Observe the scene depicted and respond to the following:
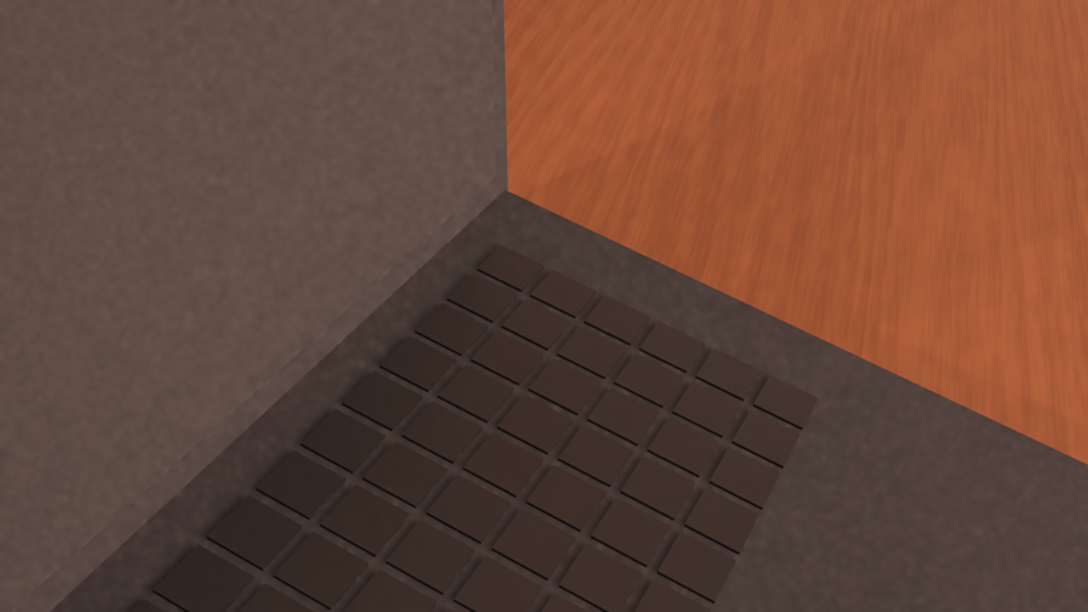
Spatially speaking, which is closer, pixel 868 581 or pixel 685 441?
pixel 868 581

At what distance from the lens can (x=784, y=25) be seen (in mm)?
617

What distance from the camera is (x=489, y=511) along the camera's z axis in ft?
1.069

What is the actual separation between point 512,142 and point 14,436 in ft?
0.865

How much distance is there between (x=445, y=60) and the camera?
37.9 cm

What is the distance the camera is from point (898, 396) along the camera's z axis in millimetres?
398

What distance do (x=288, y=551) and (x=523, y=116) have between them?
0.243 m

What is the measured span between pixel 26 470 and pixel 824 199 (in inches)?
13.05

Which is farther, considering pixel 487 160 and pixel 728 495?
pixel 487 160

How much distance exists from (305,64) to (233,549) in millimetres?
118

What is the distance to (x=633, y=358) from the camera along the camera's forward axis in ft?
1.259

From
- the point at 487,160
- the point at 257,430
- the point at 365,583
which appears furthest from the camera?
the point at 487,160

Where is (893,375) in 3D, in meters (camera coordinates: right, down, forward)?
(0.111, 0.022, 0.406)

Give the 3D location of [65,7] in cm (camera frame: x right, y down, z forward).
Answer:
(-9.0, -5.6, 24.1)

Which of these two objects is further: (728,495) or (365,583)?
(728,495)

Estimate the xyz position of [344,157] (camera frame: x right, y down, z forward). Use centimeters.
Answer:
(-5.3, -4.0, 34.1)

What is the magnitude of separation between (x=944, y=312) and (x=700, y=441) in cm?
14.4

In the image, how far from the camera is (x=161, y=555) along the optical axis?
296mm

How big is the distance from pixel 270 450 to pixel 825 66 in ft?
1.192

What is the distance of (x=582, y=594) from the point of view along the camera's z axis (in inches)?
12.28

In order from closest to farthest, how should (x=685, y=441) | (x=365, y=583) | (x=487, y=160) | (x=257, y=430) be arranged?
(x=365, y=583), (x=257, y=430), (x=685, y=441), (x=487, y=160)

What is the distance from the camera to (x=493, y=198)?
1.419 feet

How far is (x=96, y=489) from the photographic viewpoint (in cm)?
28.2
